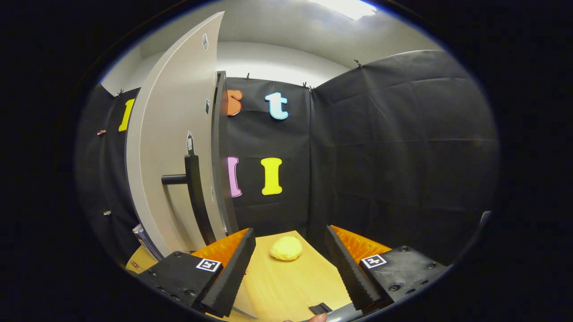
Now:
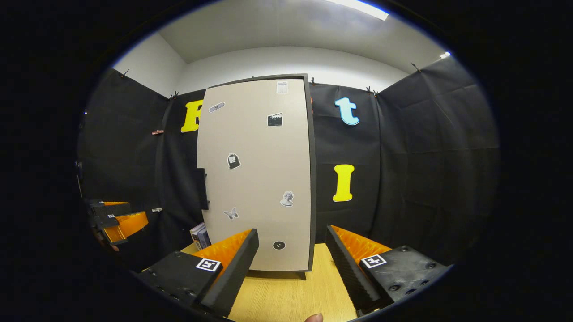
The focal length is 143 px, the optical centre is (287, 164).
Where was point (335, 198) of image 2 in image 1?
[264, 192]
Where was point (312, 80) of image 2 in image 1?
[247, 76]
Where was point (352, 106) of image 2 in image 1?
[283, 101]
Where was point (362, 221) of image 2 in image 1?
[297, 214]
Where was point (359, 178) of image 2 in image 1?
[288, 171]
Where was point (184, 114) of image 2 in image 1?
[123, 113]
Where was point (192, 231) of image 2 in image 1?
[134, 231]
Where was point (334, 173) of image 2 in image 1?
[261, 166]
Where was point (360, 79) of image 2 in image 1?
[298, 75]
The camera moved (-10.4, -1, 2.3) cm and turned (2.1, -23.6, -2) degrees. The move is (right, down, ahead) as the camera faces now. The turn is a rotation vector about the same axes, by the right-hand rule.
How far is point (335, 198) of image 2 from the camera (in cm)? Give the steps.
Same point in image 1: (264, 192)
Lens distortion: too large to triangulate
Depth ≈ 98.1 cm
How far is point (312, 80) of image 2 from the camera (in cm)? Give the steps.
Same point in image 1: (247, 76)
Lens distortion: too large to triangulate
Depth ≈ 102.7 cm
